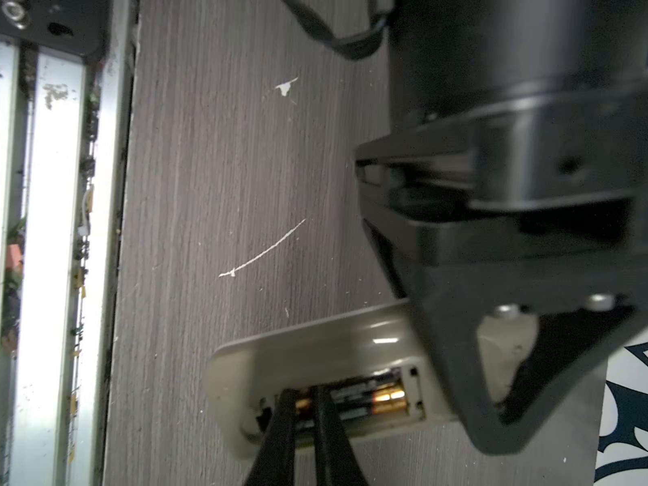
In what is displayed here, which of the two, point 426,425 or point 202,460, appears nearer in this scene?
point 426,425

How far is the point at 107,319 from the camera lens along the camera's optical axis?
6.58 inches

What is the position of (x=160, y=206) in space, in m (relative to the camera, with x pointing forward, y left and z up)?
(0.178, 0.111, 0.023)

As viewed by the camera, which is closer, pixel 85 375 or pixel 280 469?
pixel 280 469

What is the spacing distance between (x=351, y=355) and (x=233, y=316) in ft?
0.45

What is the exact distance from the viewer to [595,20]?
0.170 ft

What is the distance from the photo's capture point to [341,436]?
69 millimetres

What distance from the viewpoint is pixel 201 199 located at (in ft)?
0.62

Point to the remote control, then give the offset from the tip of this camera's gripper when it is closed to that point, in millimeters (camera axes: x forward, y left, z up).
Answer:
(315, 348), offset (0, -4, 17)

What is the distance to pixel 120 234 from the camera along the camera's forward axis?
16.9 centimetres

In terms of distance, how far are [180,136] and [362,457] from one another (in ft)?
1.00

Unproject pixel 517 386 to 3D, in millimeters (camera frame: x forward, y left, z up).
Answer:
(93, -63, -44)

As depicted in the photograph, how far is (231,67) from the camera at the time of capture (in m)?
0.20

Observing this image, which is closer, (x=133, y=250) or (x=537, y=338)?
(x=537, y=338)

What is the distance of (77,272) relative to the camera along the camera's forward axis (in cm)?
15.9

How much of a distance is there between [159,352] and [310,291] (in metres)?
0.12

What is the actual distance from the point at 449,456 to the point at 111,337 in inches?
14.33

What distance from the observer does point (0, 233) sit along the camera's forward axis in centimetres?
14.1
